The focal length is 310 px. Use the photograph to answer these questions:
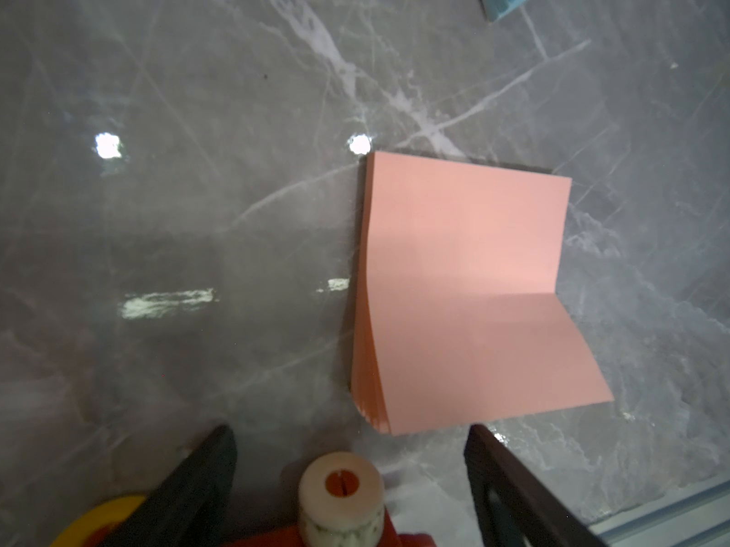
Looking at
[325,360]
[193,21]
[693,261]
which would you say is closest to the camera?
[193,21]

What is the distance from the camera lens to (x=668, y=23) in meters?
0.125

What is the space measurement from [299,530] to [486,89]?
0.478ft

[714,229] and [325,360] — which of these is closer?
[325,360]

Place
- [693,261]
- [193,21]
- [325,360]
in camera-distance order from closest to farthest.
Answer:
[193,21] < [325,360] < [693,261]

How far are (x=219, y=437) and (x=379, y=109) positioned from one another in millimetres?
101

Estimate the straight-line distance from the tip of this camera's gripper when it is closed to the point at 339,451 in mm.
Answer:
18

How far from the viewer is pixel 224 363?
3.66 inches

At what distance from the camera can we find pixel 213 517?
79 mm

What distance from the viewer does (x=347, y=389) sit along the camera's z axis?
4.22 inches

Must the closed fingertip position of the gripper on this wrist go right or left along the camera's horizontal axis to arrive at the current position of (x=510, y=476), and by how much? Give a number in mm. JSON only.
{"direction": "right", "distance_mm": 40}

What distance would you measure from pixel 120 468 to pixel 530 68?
0.588 feet

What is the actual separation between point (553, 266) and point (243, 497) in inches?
5.25

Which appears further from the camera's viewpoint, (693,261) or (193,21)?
(693,261)

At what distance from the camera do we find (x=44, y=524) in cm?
8.4

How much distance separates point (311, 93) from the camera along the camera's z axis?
0.088 metres

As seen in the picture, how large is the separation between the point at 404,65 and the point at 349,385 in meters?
0.099

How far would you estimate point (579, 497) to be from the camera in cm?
15.7

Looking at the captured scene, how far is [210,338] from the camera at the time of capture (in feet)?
0.297

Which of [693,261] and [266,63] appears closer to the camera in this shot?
[266,63]

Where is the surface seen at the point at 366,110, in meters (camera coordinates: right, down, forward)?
(0.000, -0.047, 0.093)

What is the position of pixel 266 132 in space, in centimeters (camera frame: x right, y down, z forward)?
(-2.8, -3.8, 8.6)

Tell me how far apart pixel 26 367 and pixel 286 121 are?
3.66 inches

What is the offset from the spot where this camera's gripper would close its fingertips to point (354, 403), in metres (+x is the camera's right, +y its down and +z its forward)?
(0.000, -0.006, 0.013)

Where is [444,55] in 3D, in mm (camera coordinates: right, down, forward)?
(25, -66, 98)

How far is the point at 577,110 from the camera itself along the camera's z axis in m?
0.118

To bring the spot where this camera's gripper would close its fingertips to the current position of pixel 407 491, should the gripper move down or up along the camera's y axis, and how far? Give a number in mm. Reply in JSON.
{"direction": "down", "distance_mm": 32}
